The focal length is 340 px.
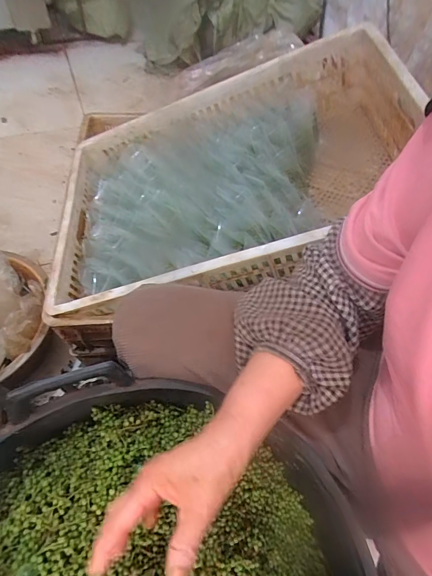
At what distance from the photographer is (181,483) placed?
25.7cm

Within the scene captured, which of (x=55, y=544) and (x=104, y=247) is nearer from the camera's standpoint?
(x=55, y=544)

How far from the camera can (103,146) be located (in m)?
0.774

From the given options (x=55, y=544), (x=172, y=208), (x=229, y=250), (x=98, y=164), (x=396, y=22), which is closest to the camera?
(x=55, y=544)

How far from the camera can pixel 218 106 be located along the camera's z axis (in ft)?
2.350

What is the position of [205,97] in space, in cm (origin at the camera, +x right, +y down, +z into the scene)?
(-2.2, -39.4, 69.2)

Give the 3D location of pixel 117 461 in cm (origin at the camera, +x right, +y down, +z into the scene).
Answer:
(-10.6, 18.7, 35.9)

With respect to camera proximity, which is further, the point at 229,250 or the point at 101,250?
the point at 101,250

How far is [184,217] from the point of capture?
60.4 cm

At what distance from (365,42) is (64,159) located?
0.923 m

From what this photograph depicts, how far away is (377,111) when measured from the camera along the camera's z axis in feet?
2.151

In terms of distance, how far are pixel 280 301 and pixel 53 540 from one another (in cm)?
31.4

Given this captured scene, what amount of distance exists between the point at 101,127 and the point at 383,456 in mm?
949

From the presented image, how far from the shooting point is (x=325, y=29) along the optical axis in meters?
1.277

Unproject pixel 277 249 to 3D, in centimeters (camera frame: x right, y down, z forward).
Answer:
(8.3, -5.2, 44.9)

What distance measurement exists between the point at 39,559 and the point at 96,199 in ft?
1.995

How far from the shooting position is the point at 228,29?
4.451 ft

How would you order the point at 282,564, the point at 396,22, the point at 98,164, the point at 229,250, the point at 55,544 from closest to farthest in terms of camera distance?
1. the point at 55,544
2. the point at 282,564
3. the point at 229,250
4. the point at 98,164
5. the point at 396,22

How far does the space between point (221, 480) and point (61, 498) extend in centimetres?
18.2

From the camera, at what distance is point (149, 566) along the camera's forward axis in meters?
0.328

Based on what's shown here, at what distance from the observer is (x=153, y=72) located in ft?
5.162

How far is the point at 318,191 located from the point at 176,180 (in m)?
0.282
